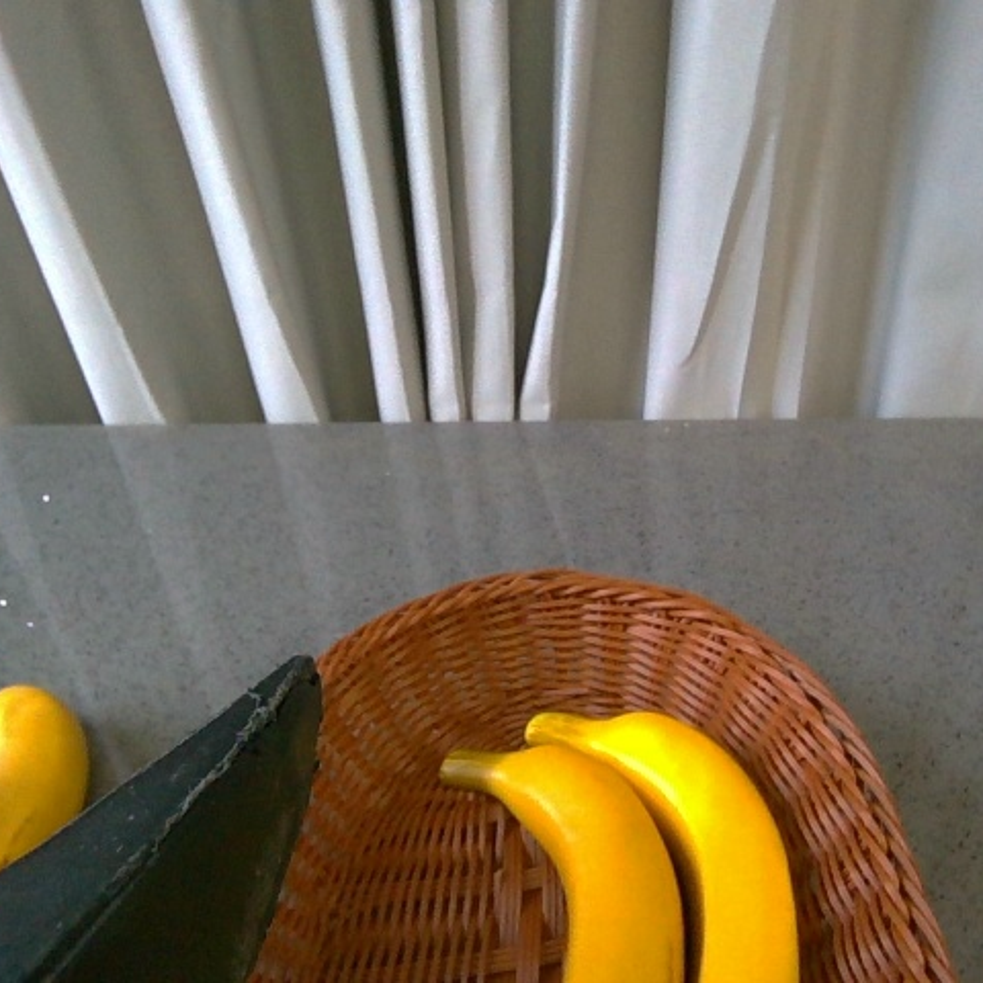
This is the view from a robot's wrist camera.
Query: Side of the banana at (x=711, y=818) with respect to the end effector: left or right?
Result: Right, judging by the image.
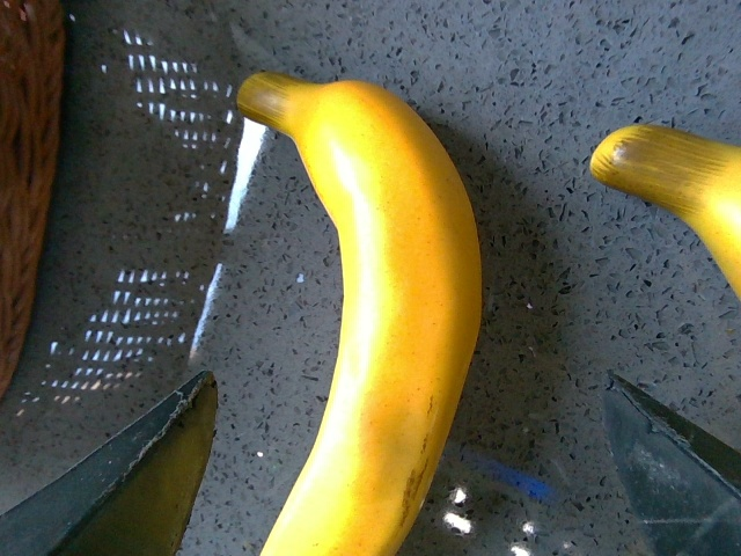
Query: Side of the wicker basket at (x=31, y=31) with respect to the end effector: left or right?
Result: Left, judging by the image.
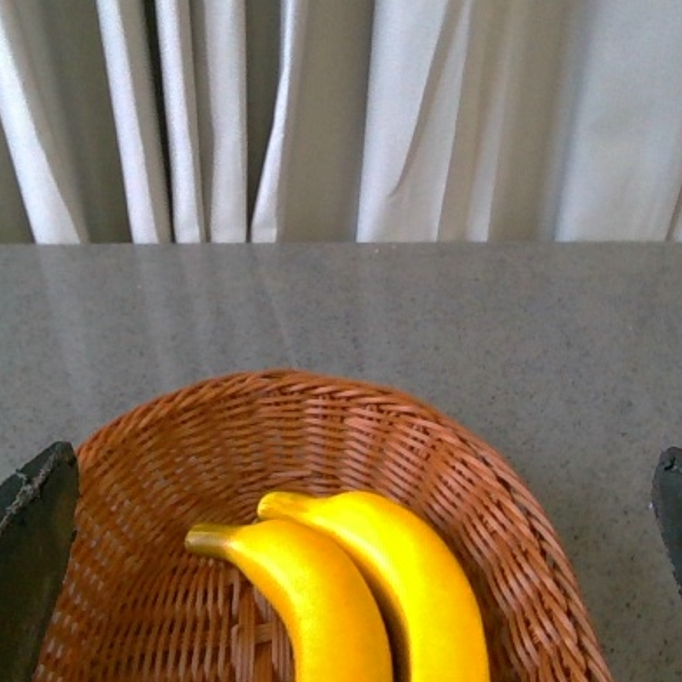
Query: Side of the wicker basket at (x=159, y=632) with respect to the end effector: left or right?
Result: Left, judging by the image.
